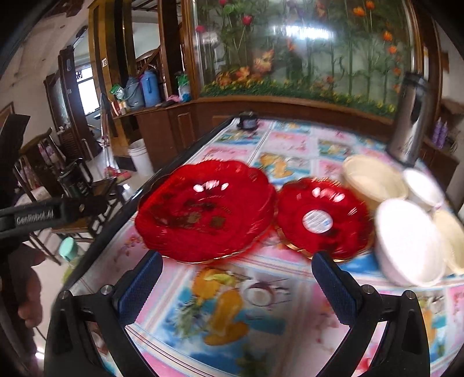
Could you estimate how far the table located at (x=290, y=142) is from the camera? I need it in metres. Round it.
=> 0.47
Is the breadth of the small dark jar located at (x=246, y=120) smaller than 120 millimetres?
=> Yes.
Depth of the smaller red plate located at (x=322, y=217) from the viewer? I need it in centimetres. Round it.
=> 26
